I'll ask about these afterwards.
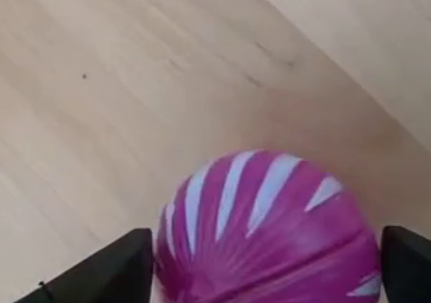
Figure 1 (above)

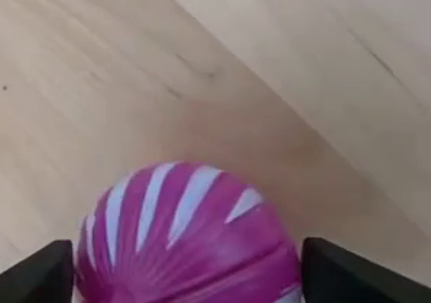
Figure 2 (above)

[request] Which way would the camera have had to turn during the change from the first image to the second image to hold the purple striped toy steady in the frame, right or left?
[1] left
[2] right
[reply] 1
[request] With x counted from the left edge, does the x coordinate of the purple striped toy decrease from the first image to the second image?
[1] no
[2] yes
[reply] 2
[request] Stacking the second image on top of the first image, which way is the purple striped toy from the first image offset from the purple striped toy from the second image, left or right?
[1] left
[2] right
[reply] 2
